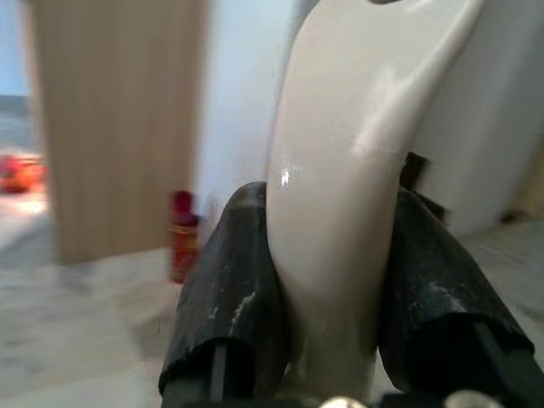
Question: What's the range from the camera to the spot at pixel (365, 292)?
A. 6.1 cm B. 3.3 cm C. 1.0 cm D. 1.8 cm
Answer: A.

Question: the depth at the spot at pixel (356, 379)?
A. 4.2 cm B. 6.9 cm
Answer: B.

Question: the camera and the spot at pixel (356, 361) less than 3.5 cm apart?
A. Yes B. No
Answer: B.

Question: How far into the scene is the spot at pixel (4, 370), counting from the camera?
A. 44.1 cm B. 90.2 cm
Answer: B.

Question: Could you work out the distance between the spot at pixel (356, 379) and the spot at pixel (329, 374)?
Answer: 0.6 cm

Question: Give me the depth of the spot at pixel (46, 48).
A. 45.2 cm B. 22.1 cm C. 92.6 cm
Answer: C.

